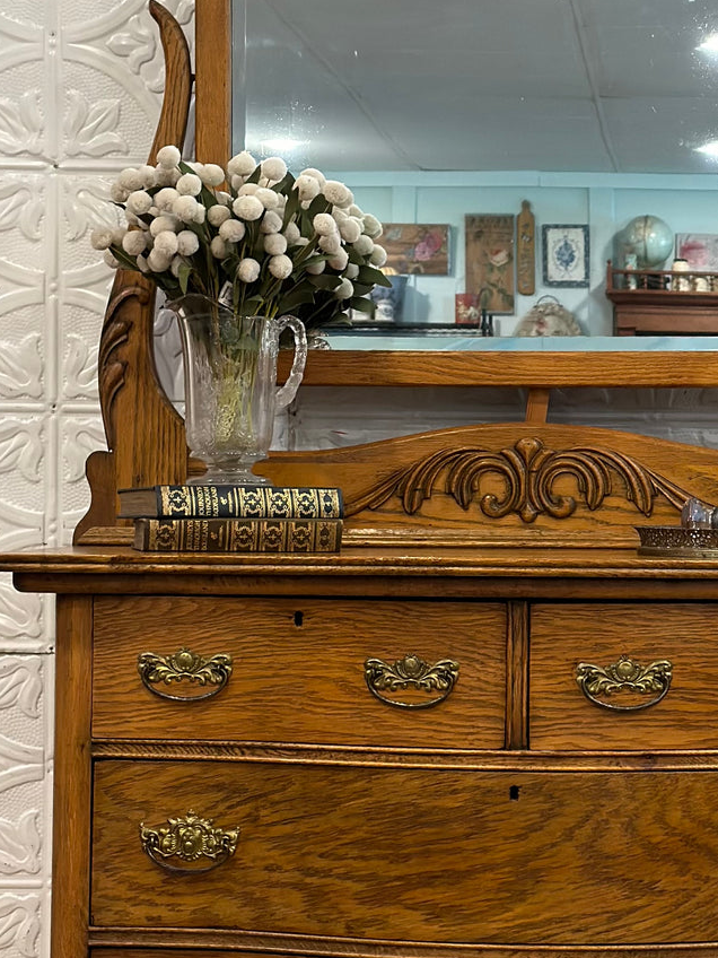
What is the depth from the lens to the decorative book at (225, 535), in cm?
177.0
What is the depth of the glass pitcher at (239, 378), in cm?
198.9
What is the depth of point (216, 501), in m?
1.794
